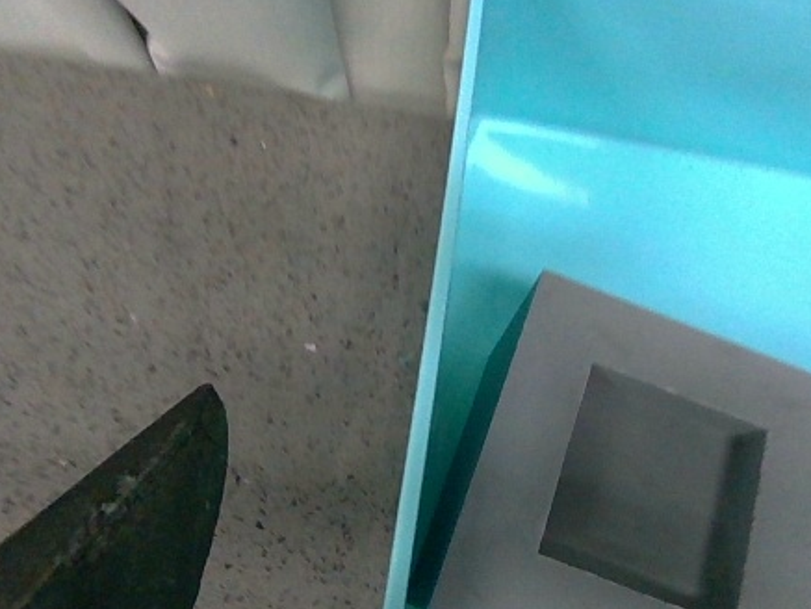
Left/right direction to push the square-recess cube near (635, 524) to the box near (791, 156): right.
Relative to the box near (791, 156), the square-recess cube near (635, 524) in camera depth is closer.
The way the square-recess cube near (635, 524) must go, vertically in the frame, to land at the box near (791, 156) is up.
